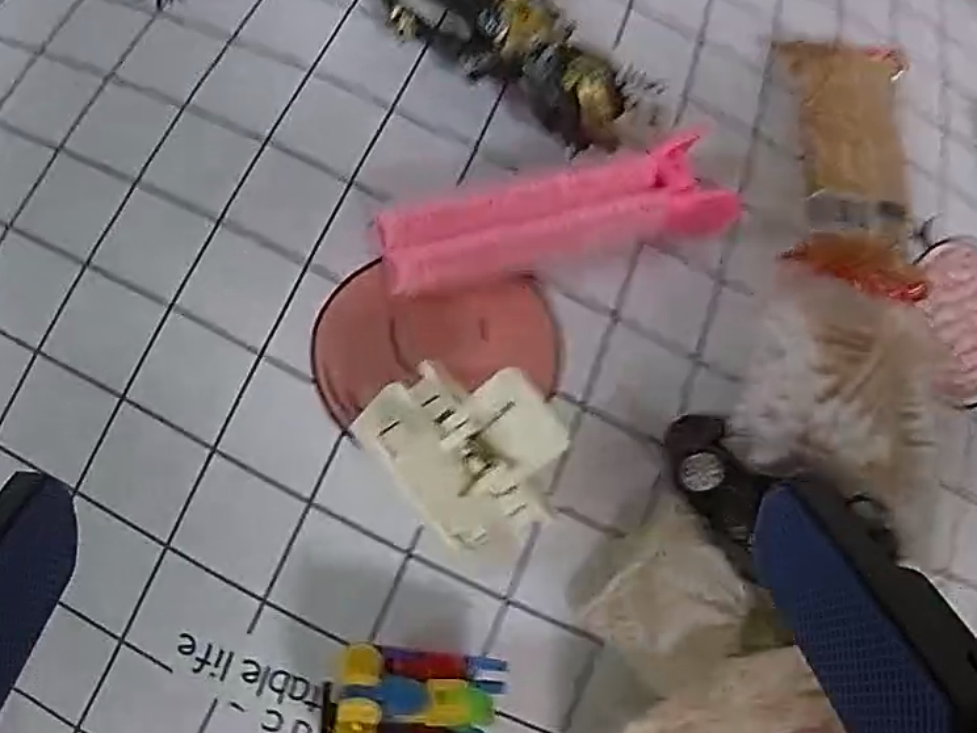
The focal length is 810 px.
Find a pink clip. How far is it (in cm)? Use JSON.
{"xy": [629, 197], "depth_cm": 22.2}
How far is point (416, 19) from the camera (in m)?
0.24
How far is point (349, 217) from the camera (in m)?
0.23
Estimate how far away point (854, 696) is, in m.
0.07
